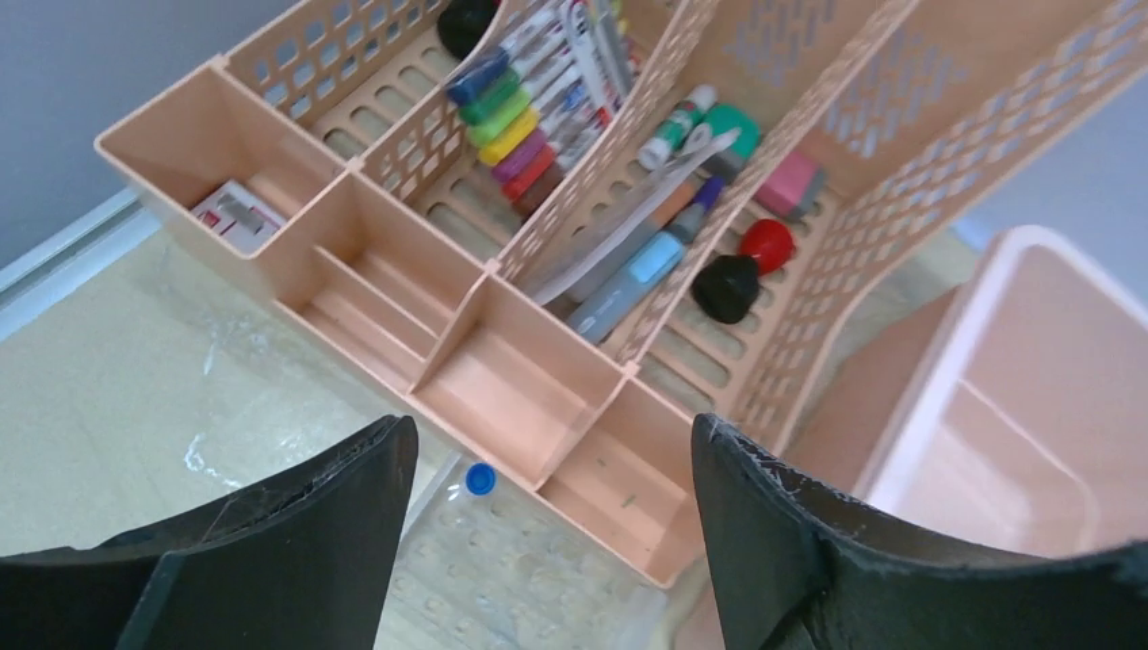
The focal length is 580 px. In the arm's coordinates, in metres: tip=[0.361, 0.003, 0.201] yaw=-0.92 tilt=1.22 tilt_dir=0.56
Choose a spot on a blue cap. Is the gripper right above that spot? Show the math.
Blue cap: pixel (479, 474)
Where the gripper would land: (481, 499)
Offset right in the image: about -0.008 m
Offset up in the image: about 0.002 m
Image right, in the arm's axes = (cos(yaw), sin(yaw)) = (cos(-0.92), sin(-0.92)) = (0.606, -0.796)
Image up, in the arm's axes = (-sin(yaw), cos(yaw)) = (0.796, 0.606)
Move = offset right * image right + offset up * image up = -0.008 * (0.606, -0.796) + 0.002 * (0.796, 0.606) = (-0.003, 0.008) m
Target = tip + move = (0.361, 0.003) + (-0.003, 0.008) = (0.358, 0.011) m
Length of the move = sqrt((-0.003)^2 + 0.008^2) = 0.009 m
Lined up (within 0.02 m)? 0.009 < 0.02, so yes
